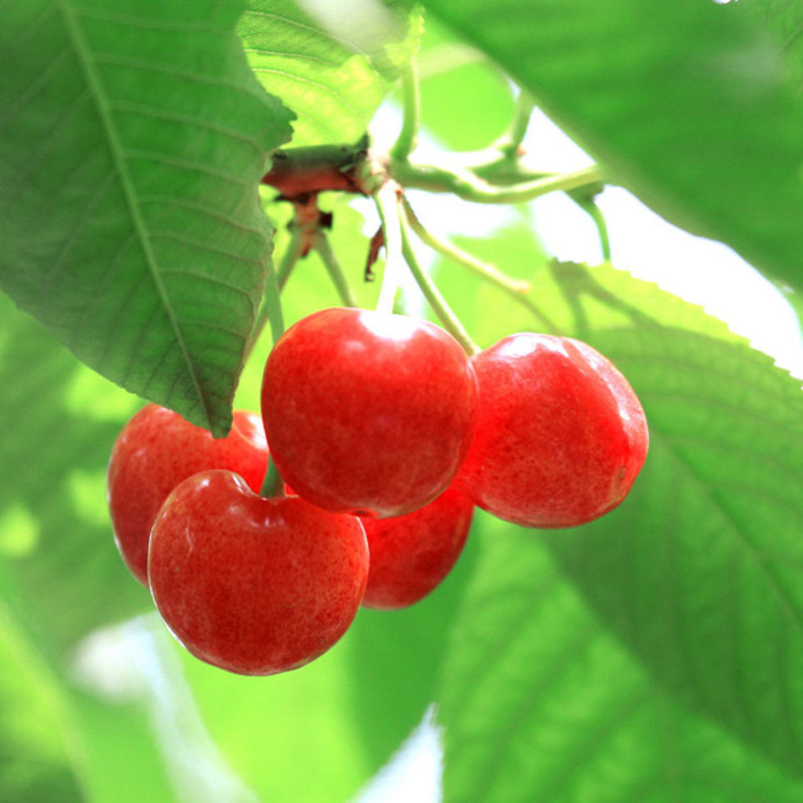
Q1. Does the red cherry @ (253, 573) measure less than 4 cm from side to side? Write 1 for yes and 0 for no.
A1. 1

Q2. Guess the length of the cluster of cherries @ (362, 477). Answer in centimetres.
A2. 5.7

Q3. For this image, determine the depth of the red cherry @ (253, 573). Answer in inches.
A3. 6.7

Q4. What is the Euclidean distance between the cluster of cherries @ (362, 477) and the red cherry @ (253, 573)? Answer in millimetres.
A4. 17

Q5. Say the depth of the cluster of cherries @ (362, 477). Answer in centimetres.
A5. 16.4

